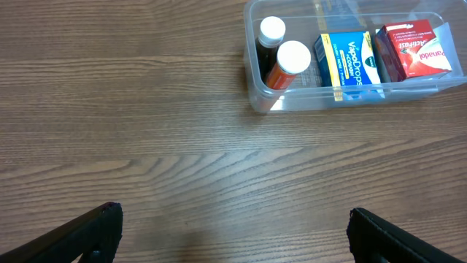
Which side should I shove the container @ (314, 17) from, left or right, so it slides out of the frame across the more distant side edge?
right
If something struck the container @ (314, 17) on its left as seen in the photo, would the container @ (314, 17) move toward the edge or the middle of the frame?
the edge
